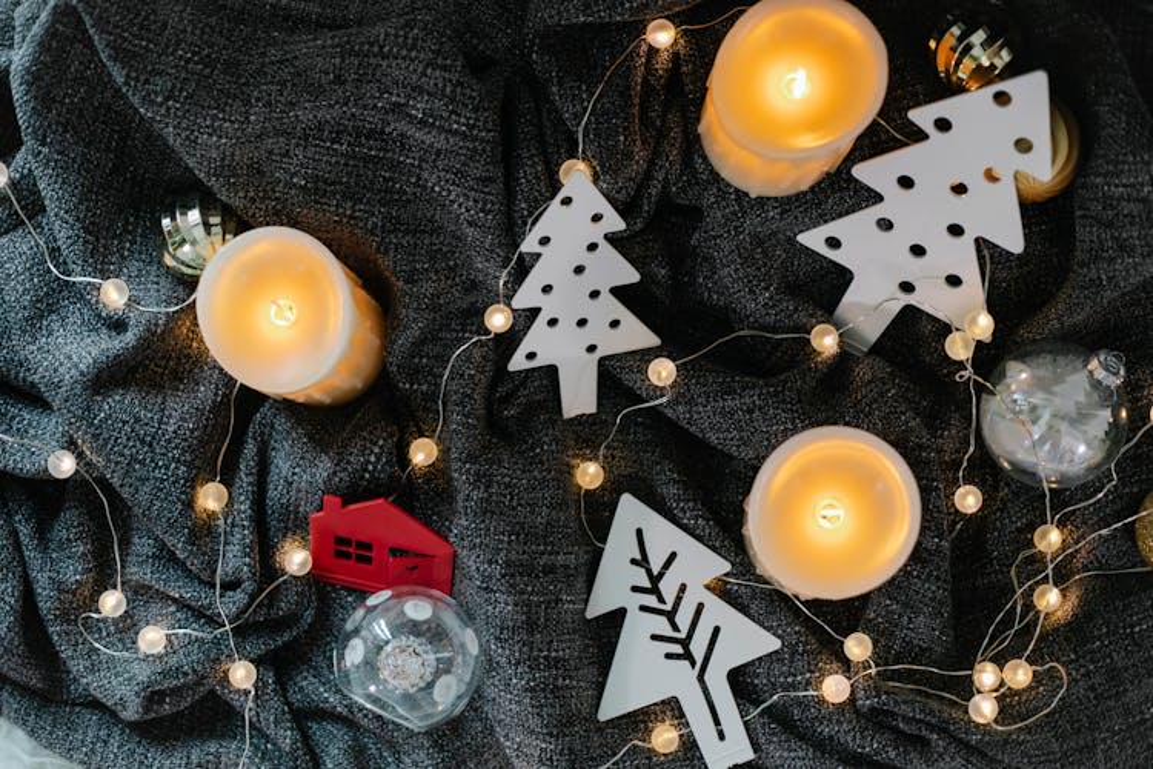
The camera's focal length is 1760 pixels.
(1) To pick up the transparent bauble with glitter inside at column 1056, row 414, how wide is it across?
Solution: Looks like 6.4 centimeters.
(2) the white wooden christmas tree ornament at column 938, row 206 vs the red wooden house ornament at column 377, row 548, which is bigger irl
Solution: The white wooden christmas tree ornament is bigger.
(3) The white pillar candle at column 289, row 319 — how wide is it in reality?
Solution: Best guess: 6.9 centimeters.
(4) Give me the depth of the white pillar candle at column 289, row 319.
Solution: I'd say 78.2 centimeters.
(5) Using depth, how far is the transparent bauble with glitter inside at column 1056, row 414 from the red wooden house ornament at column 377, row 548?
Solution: Somewhere around 31.4 centimeters.
